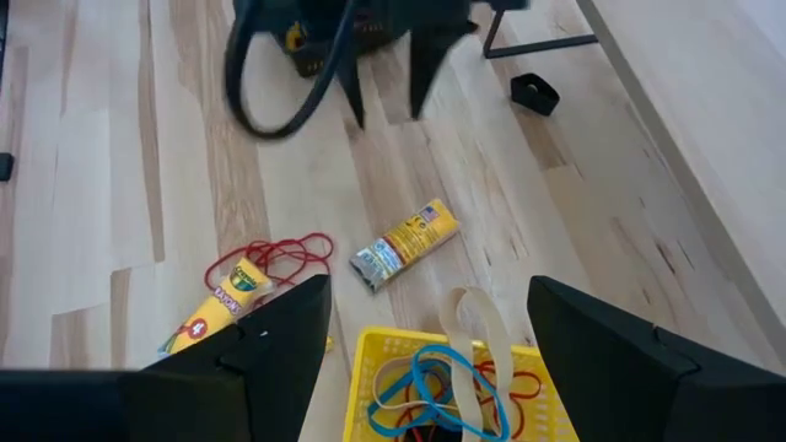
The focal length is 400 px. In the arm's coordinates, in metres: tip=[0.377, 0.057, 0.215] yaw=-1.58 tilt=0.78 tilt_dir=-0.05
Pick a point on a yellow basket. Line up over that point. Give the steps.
Yellow basket: at (386, 343)
Where the gripper would land: (394, 361)
Offset right in the image ≈ -0.007 m
Offset up in the image ≈ 0.010 m
Image right, in the arm's axes = (cos(yaw), sin(yaw)) = (cos(-1.58), sin(-1.58)) = (-0.009, -1.000)
Image up, in the arm's axes = (-sin(yaw), cos(yaw)) = (1.000, -0.009)
Move = offset right × image right + offset up × image up = -0.007 × (-0.009, -1.000) + 0.010 × (1.000, -0.009) = (0.010, 0.007) m
New position = tip + move = (0.377, 0.057) + (0.010, 0.007) = (0.387, 0.064) m
Distance to move = √(0.010² + 0.007²) = 0.012 m
Lined up before moving (within 0.02 m)? 0.012 < 0.02, so yes
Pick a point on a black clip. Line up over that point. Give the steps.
Black clip: at (533, 92)
Where the gripper would land: (394, 361)
Offset right in the image ≈ 0.142 m
Offset up in the image ≈ 0.260 m
Image right, in the arm's axes = (cos(yaw), sin(yaw)) = (cos(-1.58), sin(-1.58)) = (-0.009, -1.000)
Image up, in the arm's axes = (-sin(yaw), cos(yaw)) = (1.000, -0.009)
Move = offset right × image right + offset up × image up = 0.142 × (-0.009, -1.000) + 0.260 × (1.000, -0.009) = (0.259, -0.144) m
New position = tip + move = (0.377, 0.057) + (0.259, -0.144) = (0.636, -0.087) m
Distance to move = √(0.259² + (-0.144)²) = 0.296 m
Lined up before moving (within 0.02 m)? 0.296 ≥ 0.02, so no
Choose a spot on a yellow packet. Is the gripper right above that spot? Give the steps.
Yellow packet: at (430, 227)
Where the gripper would land: (394, 361)
Offset right in the image ≈ 0.030 m
Offset up in the image ≈ 0.107 m
Image right, in the arm's axes = (cos(yaw), sin(yaw)) = (cos(-1.58), sin(-1.58)) = (-0.009, -1.000)
Image up, in the arm's axes = (-sin(yaw), cos(yaw)) = (1.000, -0.009)
Move = offset right × image right + offset up × image up = 0.030 × (-0.009, -1.000) + 0.107 × (1.000, -0.009) = (0.107, -0.031) m
New position = tip + move = (0.377, 0.057) + (0.107, -0.031) = (0.484, 0.026) m
Distance to move = √(0.107² + (-0.031)²) = 0.111 m
Lined up (within 0.02 m)? 0.111 ≥ 0.02, so no
